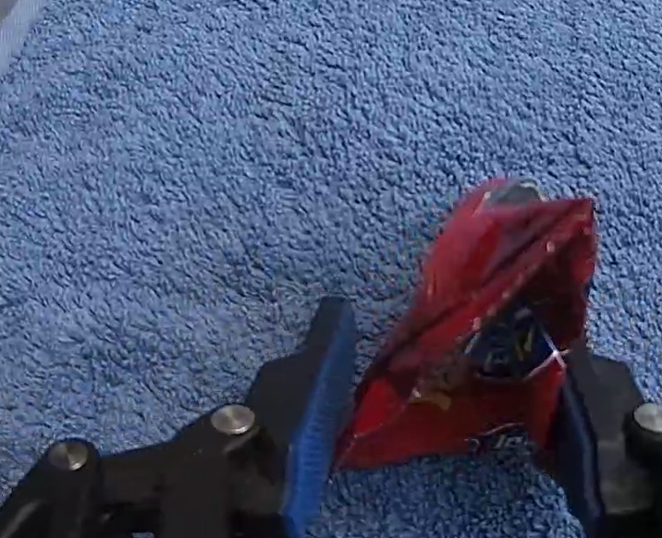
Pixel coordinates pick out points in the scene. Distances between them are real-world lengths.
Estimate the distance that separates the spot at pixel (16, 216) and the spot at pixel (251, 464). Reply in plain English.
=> About 102 mm.
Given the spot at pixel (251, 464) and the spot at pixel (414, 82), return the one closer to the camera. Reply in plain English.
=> Looks like the spot at pixel (251, 464).
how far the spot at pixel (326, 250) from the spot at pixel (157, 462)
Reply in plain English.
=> Roughly 76 mm in a straight line.
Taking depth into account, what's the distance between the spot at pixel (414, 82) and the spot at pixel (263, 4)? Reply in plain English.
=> 60 mm or so.
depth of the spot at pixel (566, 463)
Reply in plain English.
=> Roughly 87 mm from the viewpoint.
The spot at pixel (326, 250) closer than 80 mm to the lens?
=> no
